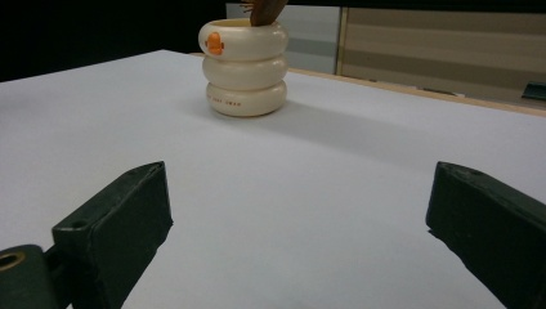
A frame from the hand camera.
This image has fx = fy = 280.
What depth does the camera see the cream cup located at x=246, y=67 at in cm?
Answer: Depth: 29.9 centimetres.
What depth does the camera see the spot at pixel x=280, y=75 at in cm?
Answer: Depth: 32.3 centimetres.
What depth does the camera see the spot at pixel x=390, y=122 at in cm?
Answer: Depth: 31.7 centimetres.
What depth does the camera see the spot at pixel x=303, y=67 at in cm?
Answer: Depth: 159.3 centimetres.
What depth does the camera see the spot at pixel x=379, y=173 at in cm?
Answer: Depth: 23.4 centimetres.
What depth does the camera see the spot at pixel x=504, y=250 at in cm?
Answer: Depth: 6.8 centimetres.
